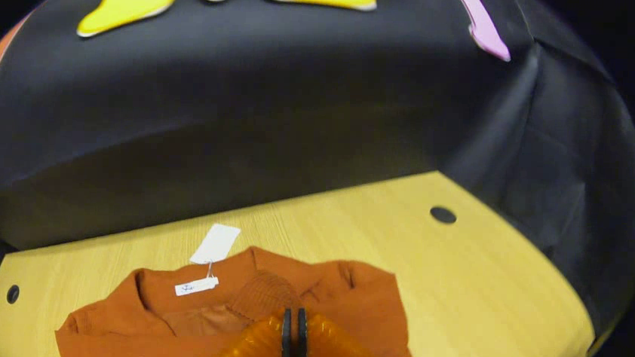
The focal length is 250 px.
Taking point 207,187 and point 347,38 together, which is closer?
point 347,38

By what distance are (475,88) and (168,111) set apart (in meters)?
0.539

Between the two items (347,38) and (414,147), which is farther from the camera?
(414,147)

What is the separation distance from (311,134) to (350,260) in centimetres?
19.2

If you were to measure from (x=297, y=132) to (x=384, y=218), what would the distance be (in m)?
0.192

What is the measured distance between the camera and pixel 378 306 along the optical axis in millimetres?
197

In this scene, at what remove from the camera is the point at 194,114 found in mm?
252

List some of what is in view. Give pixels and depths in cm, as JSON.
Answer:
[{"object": "white tag", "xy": [214, 243], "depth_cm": 28.1}, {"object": "black cloth wall", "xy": [241, 104], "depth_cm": 26.9}, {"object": "wooden table", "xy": [483, 292], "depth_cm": 21.7}, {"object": "rust-orange buttoned garment", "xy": [143, 330], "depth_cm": 14.0}]

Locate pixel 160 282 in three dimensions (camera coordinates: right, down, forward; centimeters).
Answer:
(-17.4, 12.5, 20.0)

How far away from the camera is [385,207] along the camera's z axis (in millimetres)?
381

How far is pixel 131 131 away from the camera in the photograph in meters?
0.221

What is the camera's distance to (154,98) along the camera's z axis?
0.709 feet

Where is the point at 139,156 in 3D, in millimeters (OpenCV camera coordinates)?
(-220, -42, 242)

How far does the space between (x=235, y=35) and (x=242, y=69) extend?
1.96 inches

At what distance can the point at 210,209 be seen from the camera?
1.095 ft

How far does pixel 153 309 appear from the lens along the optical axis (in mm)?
169

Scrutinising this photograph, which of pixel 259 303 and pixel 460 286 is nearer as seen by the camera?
pixel 259 303

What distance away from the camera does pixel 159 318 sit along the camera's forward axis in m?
0.157
